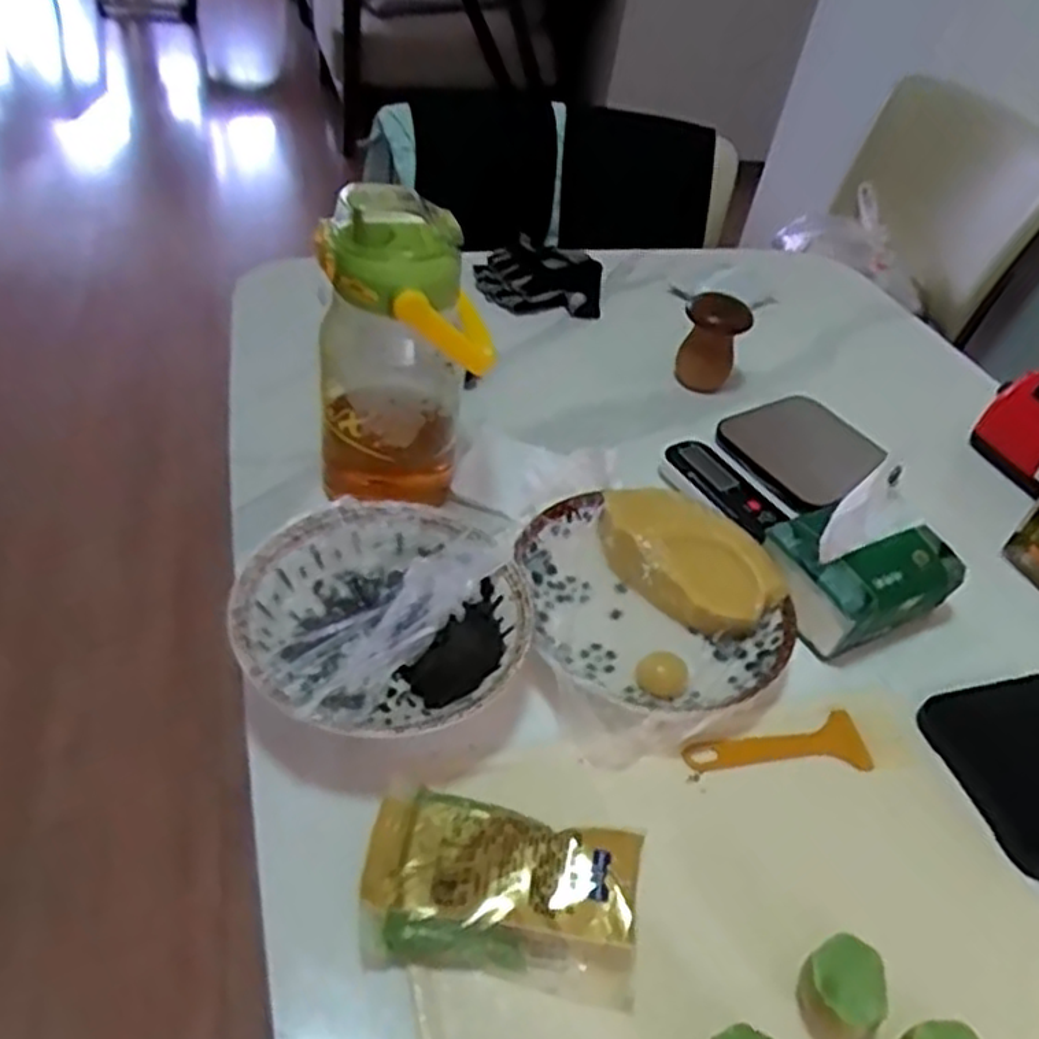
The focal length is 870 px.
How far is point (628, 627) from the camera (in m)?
0.585
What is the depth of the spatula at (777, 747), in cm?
55.3
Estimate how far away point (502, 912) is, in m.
0.443
